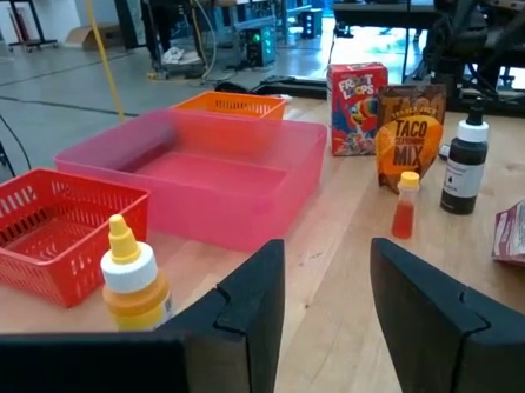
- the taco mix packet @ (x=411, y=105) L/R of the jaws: right
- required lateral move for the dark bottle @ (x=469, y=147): right
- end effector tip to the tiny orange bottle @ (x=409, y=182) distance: 252 millimetres
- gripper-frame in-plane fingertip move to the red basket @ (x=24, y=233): left: 277 millimetres, down: 119 millimetres
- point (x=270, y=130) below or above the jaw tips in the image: above
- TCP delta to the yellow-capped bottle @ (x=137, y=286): left: 90 millimetres, down: 62 millimetres, forward: 72 millimetres
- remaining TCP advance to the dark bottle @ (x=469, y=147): 260 millimetres
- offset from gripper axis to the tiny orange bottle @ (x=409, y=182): right: 95 millimetres, down: 59 millimetres
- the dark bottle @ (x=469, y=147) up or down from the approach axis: down
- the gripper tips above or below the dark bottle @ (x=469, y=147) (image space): below
